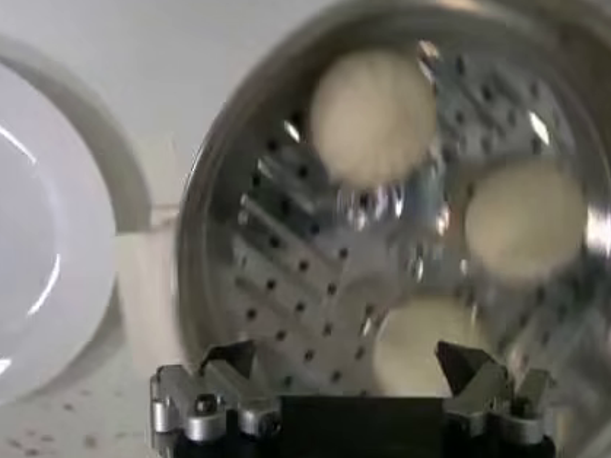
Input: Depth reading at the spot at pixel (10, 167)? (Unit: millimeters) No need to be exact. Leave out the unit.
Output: 418
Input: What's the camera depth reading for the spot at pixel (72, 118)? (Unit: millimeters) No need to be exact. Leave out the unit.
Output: 420
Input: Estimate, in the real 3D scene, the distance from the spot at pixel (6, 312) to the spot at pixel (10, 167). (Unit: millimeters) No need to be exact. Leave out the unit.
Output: 132
